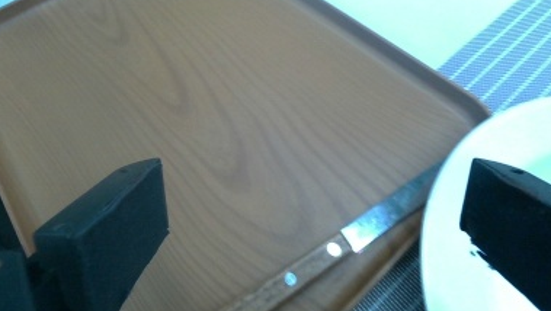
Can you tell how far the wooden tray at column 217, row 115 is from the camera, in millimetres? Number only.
227
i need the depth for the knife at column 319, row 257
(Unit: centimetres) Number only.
17.4
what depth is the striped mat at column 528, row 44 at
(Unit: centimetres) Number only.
23.3
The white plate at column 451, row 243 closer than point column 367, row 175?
Yes
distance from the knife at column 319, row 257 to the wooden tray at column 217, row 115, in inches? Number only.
4.7
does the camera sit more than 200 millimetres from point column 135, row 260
No
